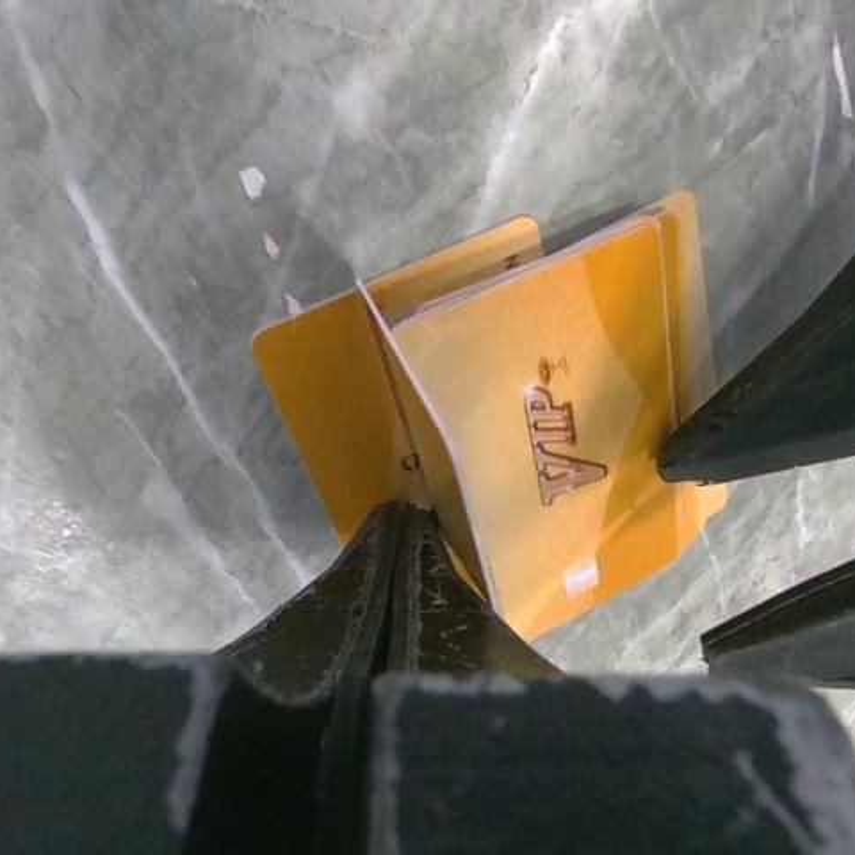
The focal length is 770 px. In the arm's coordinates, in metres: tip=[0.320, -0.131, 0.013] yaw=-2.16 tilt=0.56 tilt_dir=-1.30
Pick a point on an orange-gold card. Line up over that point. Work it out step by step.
Orange-gold card: at (319, 351)
Where the gripper would land: (396, 510)
Gap right in the image ~ -0.014 m
Gap up in the image ~ 0.037 m
Image right, in the arm's axes = (cos(yaw), sin(yaw)) = (cos(-2.16), sin(-2.16)) = (-0.556, -0.831)
Image up, in the arm's axes = (-sin(yaw), cos(yaw)) = (0.831, -0.556)
Move = gap right * image right + gap up * image up = -0.014 * (-0.556, -0.831) + 0.037 * (0.831, -0.556) = (0.039, -0.009) m
Target = tip + move = (0.320, -0.131) + (0.039, -0.009) = (0.359, -0.140) m
Distance to move = sqrt(0.039**2 + (-0.009)**2) = 0.040 m
Lined up before moving (within 0.02 m)? 0.040 >= 0.02, so no
